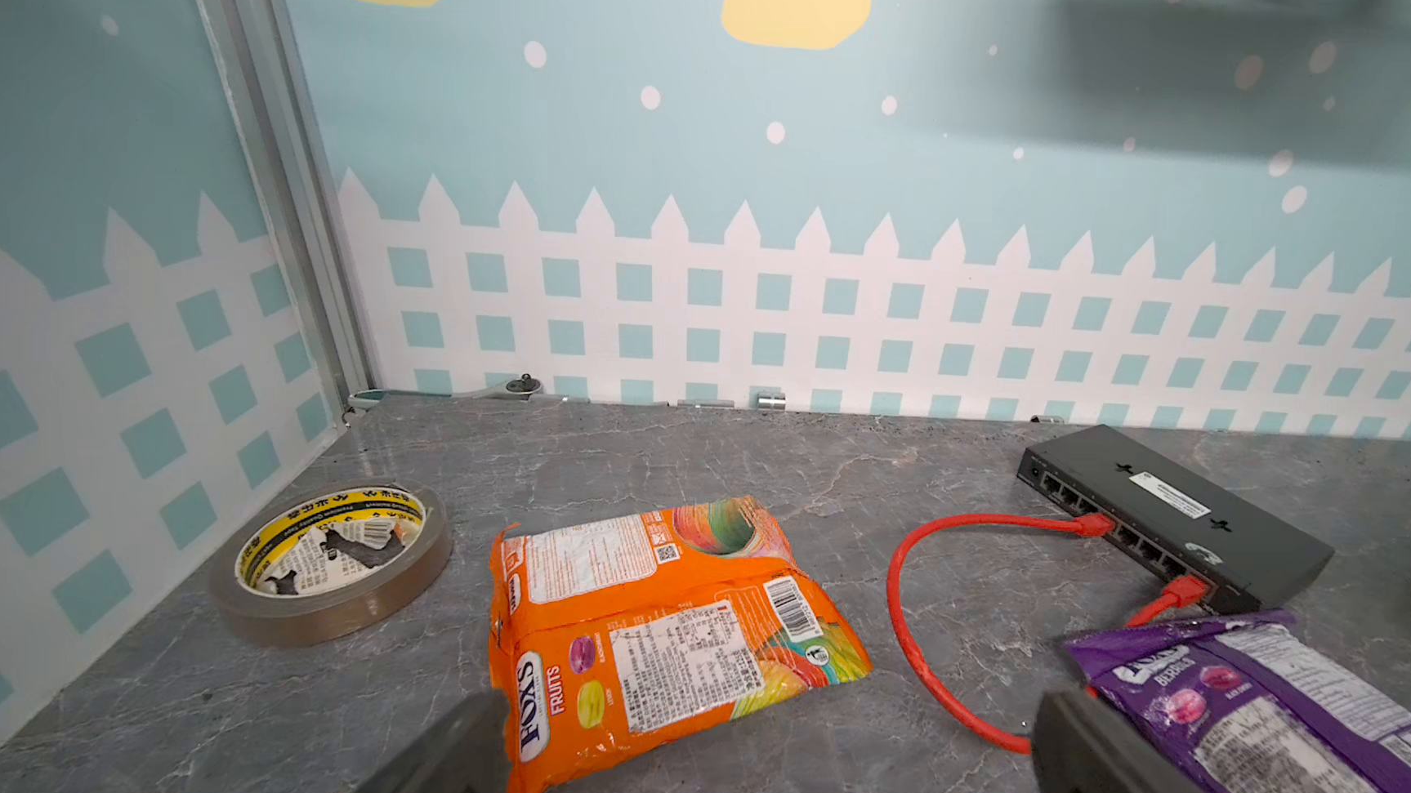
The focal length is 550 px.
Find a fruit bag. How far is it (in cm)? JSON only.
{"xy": [661, 621], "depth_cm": 26.3}
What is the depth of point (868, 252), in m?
0.475
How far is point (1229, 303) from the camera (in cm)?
52.2
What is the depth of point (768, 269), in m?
0.476
